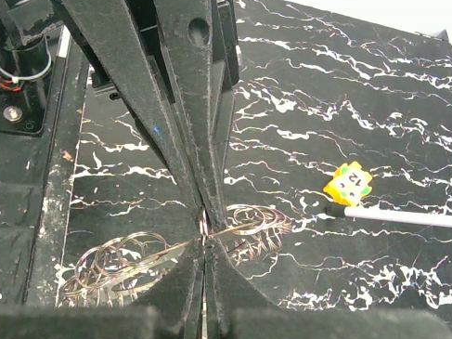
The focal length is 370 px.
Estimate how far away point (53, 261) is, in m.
0.401
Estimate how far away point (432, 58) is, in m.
0.720
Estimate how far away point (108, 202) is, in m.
0.433
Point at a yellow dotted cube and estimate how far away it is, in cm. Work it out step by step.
Position in the image: (348, 187)
Opposite edges: (335, 172), (362, 197)
Size in pixels = sqrt((362 - 335)^2 + (197 - 172)^2) = 37 px
True size ≈ 5.1 cm
Distance = focal length * true size / size in pixels = 370 * 5.1 / 37 = 51.0 cm
